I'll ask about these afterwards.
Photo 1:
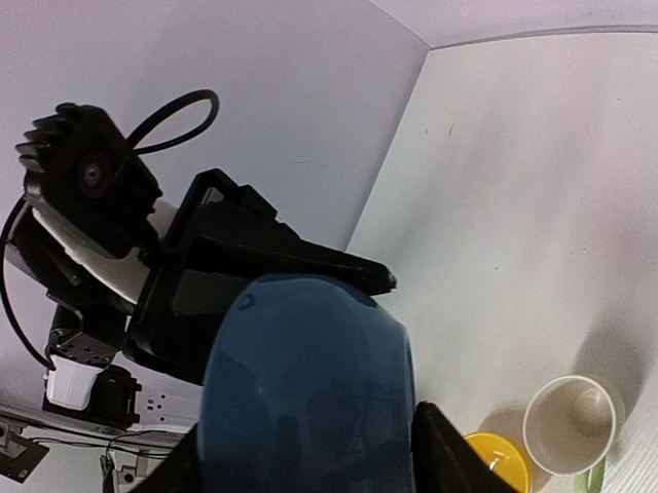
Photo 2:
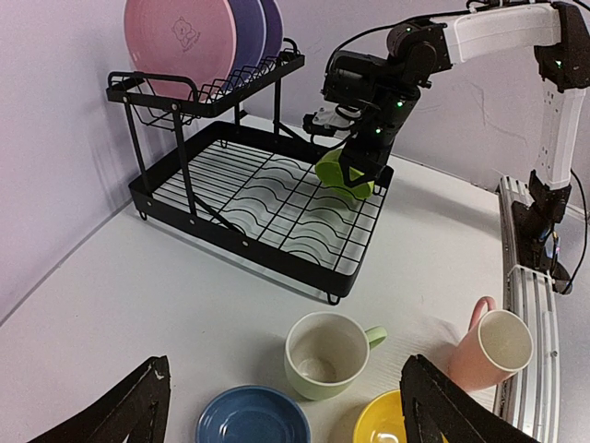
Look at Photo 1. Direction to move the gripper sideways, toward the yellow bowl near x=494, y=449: right.
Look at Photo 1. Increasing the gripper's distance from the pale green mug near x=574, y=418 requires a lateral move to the left.
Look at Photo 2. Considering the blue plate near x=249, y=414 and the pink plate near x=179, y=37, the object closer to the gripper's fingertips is the blue plate.
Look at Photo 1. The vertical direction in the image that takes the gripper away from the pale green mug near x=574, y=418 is up.
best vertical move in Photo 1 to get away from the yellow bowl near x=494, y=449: up
